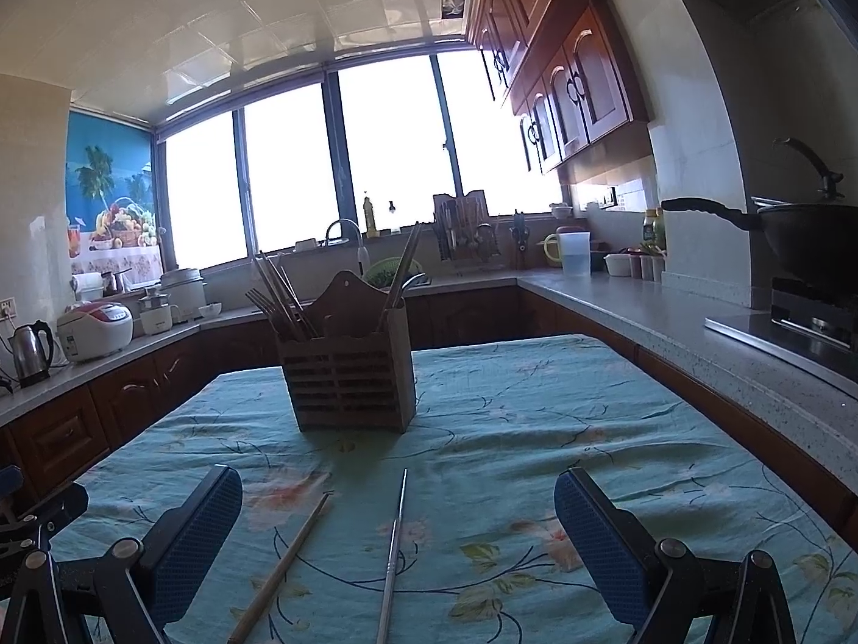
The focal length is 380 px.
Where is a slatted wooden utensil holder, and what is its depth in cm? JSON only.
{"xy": [352, 377], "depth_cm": 39.6}
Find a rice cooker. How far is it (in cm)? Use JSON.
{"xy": [95, 330], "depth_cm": 99.5}
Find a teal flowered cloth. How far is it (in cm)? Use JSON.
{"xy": [504, 635], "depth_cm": 14.8}
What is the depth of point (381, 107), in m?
1.770
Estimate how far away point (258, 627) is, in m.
0.167
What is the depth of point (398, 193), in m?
1.886
